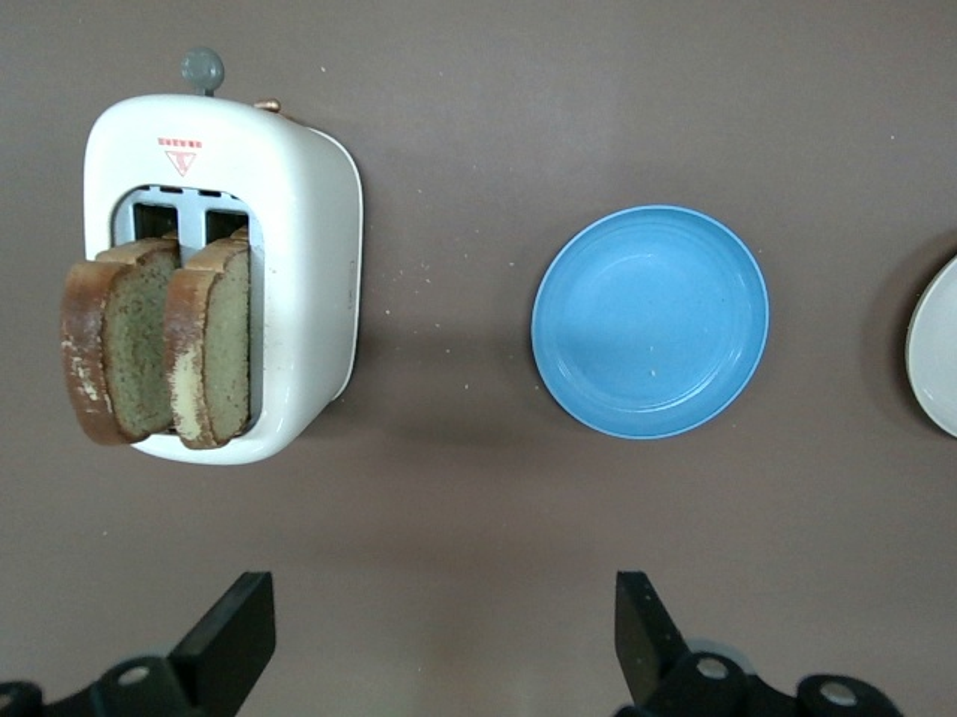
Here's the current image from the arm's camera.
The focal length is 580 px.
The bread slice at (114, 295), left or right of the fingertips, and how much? 0.169m to the left
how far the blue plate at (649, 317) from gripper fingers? 0.383m
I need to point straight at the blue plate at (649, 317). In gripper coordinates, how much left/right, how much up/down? 0.153m to the right; 0.073m up
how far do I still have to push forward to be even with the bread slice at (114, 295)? 0.122m
